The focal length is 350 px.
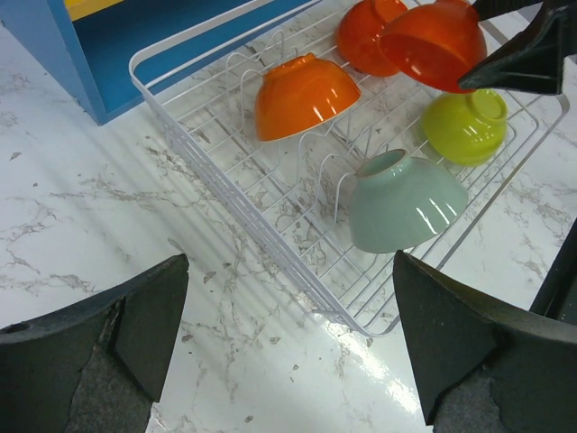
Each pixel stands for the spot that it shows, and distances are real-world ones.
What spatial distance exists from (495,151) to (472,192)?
0.065m

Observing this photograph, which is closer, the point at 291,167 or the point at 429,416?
the point at 429,416

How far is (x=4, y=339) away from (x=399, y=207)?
286 mm

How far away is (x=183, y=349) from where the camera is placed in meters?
0.330

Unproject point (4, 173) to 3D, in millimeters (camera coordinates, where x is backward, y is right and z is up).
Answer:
(-341, -282, 43)

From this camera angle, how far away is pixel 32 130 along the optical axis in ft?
1.185

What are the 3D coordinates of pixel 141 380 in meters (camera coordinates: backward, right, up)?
(-0.103, -0.045, -0.048)

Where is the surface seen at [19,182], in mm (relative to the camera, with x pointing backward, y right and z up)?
(-341, -268, 34)

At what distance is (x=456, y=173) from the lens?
49.0 centimetres

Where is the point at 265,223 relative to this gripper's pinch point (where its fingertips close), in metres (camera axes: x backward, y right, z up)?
(-0.122, -0.020, 0.014)

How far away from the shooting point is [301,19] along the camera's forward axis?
1.684ft

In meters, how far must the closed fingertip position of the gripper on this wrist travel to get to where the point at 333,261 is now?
0.256

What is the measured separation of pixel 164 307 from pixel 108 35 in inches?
16.39

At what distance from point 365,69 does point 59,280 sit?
0.433 metres

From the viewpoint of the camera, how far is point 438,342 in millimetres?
102

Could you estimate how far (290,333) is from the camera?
1.183ft

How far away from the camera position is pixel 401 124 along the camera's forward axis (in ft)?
1.622

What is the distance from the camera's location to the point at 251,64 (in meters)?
0.462

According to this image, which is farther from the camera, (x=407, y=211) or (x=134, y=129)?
(x=134, y=129)

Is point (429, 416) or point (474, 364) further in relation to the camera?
point (429, 416)

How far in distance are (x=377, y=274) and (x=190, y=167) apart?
0.241 m

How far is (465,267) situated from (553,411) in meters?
0.420

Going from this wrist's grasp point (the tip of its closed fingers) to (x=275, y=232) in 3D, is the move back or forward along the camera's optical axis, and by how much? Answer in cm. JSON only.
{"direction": "forward", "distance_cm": 12.0}

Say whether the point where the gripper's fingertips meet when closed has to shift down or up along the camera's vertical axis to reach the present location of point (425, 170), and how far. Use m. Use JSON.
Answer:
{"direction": "up", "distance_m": 0.061}

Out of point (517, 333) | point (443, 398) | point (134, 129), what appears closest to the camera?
point (517, 333)

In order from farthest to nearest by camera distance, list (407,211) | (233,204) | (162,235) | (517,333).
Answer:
(162,235), (233,204), (407,211), (517,333)

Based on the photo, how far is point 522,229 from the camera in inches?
19.24
